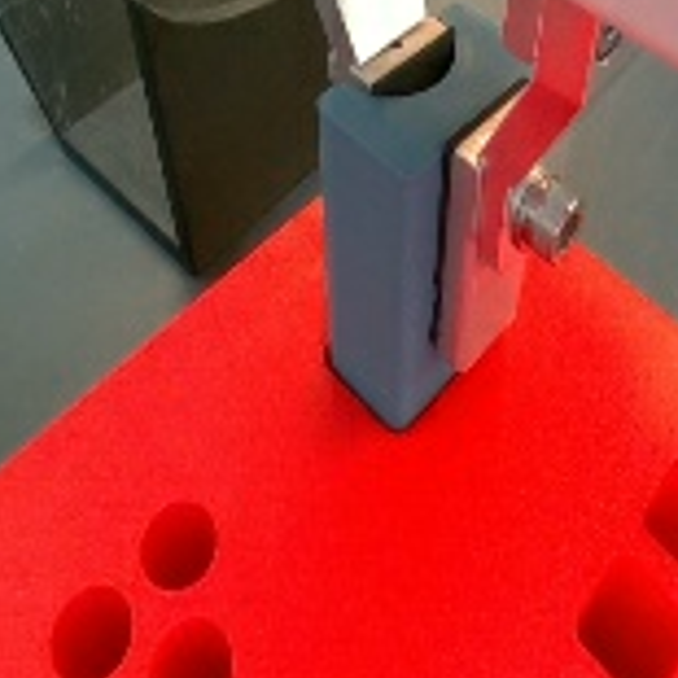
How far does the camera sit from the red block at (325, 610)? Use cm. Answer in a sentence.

The depth is 12.7 cm.

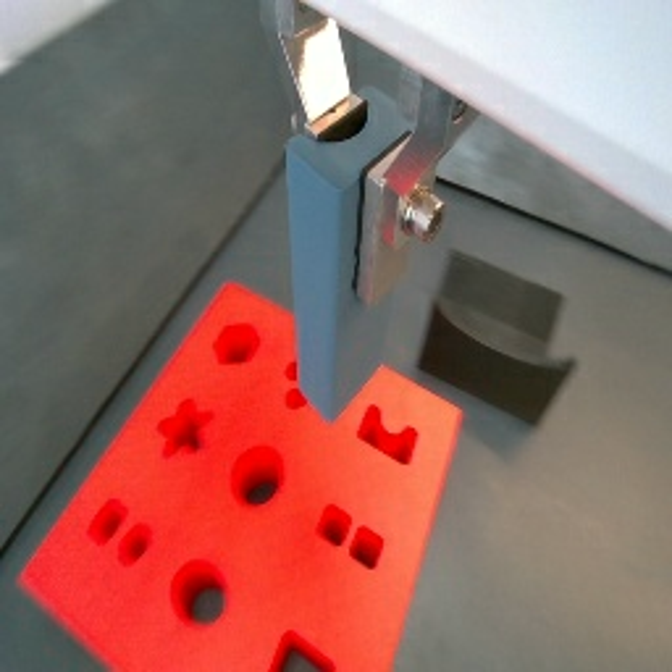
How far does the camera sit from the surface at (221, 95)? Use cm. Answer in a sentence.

The depth is 44.2 cm.

